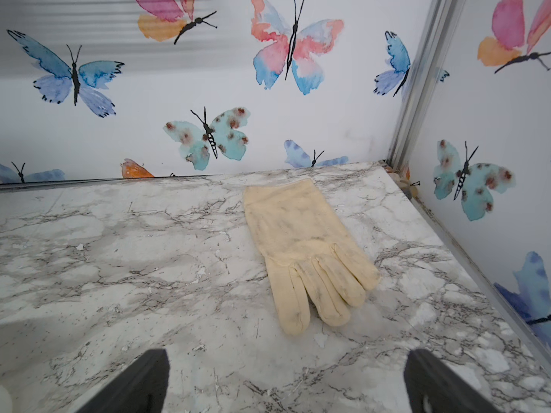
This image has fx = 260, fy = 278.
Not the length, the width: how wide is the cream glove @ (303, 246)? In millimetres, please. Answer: roughly 123 mm
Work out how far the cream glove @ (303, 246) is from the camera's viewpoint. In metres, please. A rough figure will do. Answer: roughly 0.34 m
